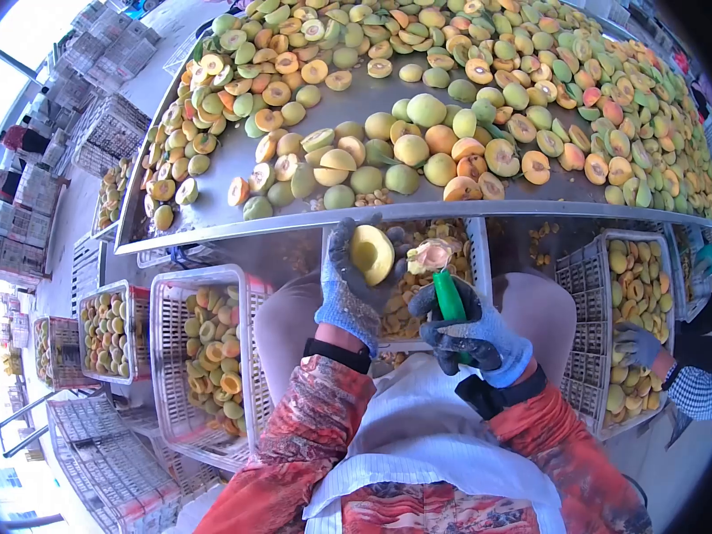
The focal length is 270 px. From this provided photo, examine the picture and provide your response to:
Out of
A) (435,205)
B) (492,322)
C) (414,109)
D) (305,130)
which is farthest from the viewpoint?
(305,130)

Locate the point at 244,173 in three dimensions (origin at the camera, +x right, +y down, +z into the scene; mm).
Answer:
(-242, -209, 541)

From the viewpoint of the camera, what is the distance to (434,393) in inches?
16.53

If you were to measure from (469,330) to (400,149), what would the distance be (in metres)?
0.320

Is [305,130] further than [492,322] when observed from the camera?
Yes

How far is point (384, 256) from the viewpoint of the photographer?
298 mm

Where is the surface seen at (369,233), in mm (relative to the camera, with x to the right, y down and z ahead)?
(16, -38, 309)

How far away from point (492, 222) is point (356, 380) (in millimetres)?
691

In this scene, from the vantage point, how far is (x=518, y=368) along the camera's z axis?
0.237 m

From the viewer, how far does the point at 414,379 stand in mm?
463

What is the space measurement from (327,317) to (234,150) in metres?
0.503

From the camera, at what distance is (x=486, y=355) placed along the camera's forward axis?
23.3 centimetres

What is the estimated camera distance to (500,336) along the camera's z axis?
234mm

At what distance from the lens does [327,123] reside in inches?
22.33

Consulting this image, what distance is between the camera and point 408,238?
26.89 inches

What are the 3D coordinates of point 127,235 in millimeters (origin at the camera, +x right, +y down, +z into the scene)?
(-633, -93, 559)

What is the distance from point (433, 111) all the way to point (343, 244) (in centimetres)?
33.1

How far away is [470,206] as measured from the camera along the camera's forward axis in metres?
0.373

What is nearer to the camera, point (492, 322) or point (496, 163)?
point (492, 322)

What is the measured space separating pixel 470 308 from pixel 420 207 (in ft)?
0.605

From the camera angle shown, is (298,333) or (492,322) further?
(298,333)

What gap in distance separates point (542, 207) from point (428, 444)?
0.396 metres

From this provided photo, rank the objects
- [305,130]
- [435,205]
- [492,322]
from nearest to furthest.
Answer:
[492,322] → [435,205] → [305,130]
